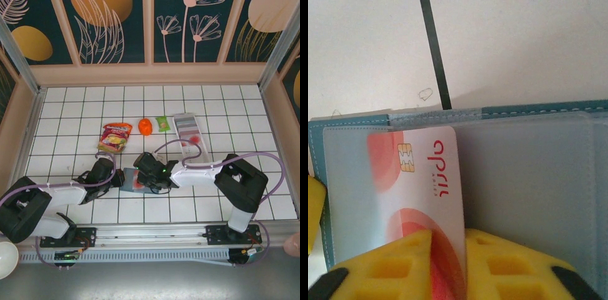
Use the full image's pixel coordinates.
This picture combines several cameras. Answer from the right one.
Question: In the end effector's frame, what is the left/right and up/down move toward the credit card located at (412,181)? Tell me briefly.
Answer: Shift 1.3 centimetres to the left and 2.1 centimetres up.

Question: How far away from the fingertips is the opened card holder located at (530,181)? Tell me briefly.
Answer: It's 3.9 centimetres.

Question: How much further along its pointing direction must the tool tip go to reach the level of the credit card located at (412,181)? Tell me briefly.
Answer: About 1.0 centimetres along the axis.

